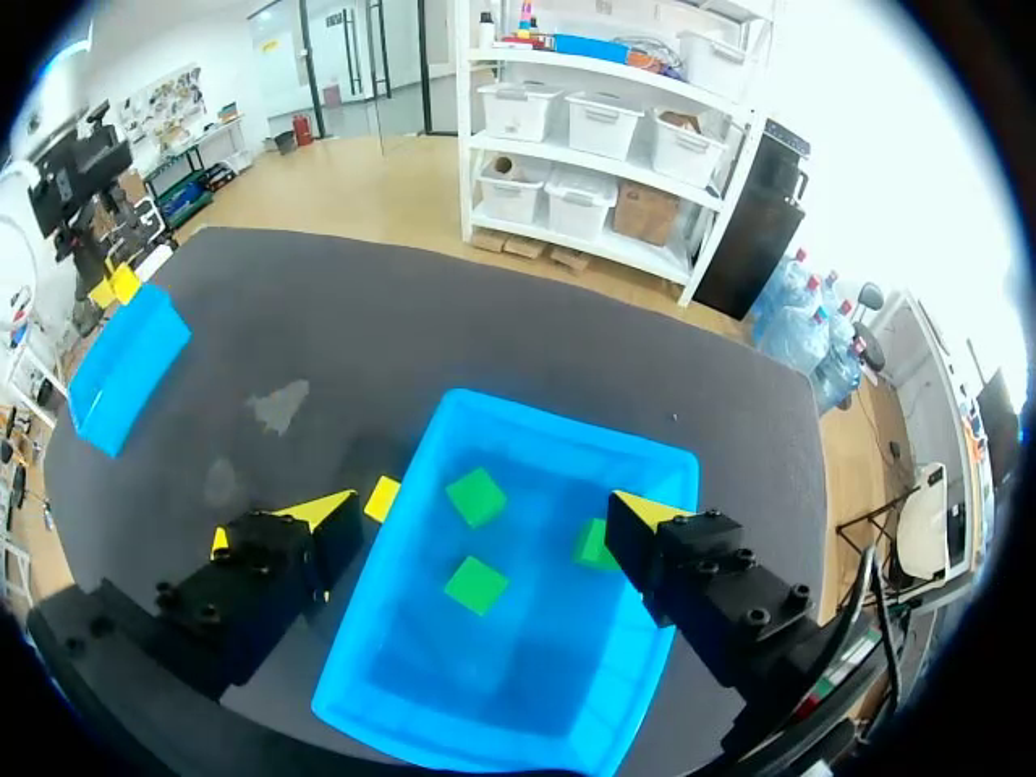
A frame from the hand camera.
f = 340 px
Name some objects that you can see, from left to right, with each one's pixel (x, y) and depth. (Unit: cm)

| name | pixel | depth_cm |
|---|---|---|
| red fire extinguisher | [301, 127] | 269.3 |
| green cube | [475, 585] | 17.7 |
| green cube | [478, 499] | 21.2 |
| white storage bin | [513, 195] | 131.8 |
| white storage bin | [520, 112] | 101.6 |
| white storage bin | [581, 201] | 122.7 |
| green cube | [591, 551] | 18.8 |
| white storage bin | [601, 123] | 95.3 |
| white metal shelf | [636, 167] | 103.3 |
| cardboard box | [646, 214] | 127.1 |
| white metal shelf | [666, 261] | 132.9 |
| white storage bin | [685, 154] | 90.8 |

